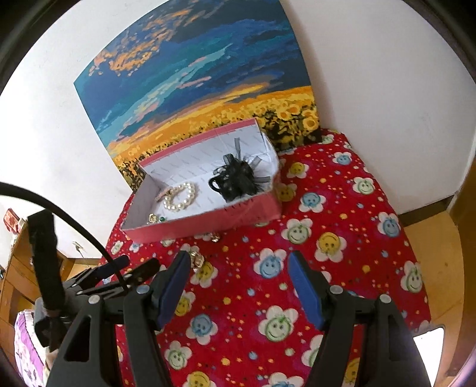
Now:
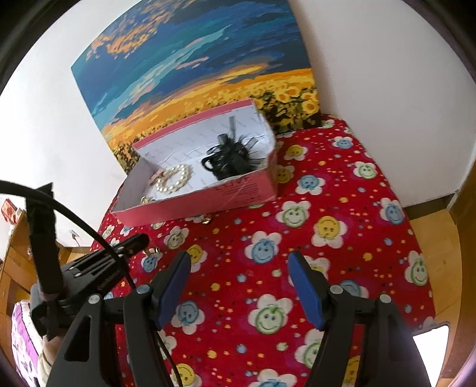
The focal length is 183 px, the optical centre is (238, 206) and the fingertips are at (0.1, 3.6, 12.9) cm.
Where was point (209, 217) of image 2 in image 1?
[218, 235]
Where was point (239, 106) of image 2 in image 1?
[242, 126]
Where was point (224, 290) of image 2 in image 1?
[235, 303]
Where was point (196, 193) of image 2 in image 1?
[205, 213]
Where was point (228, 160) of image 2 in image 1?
[235, 181]
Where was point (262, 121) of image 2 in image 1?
[265, 140]
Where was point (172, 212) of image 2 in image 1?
[181, 230]
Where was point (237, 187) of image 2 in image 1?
[244, 208]
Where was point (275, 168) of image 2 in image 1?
[279, 187]
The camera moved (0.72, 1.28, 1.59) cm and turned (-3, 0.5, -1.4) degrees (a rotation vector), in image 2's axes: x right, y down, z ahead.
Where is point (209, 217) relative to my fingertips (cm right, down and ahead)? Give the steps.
In image 1: (218, 235)
Lens distortion: small
Without the rotation = (218, 235) rotated by (3, -0.5, 1.4) degrees = (216, 225)
Parallax in y = 225 − 217 = 8 px, too small to triangulate
Depth by eye ≈ 24.9 cm
Right of the camera ≈ -4.1 cm
Down from the camera ≈ 1.5 cm
Offset = (right, down, depth) − fingertips = (-4.1, 1.5, 24.9) − (0.1, 3.6, 12.9) = (-4.2, -2.1, 12.0) cm
Between the fingers? no
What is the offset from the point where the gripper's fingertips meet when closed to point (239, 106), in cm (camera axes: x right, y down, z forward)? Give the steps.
In image 1: (242, 126)
Lens distortion: too large to triangulate
Depth by eye ≈ 28.0 cm
Right of the camera ≈ 0.1 cm
Down from the camera ≈ -17.0 cm
Offset = (right, down, depth) − fingertips = (0.1, -17.0, 28.0) − (0.1, 3.6, 12.9) = (0.0, -20.6, 15.1) cm
Between the fingers? no
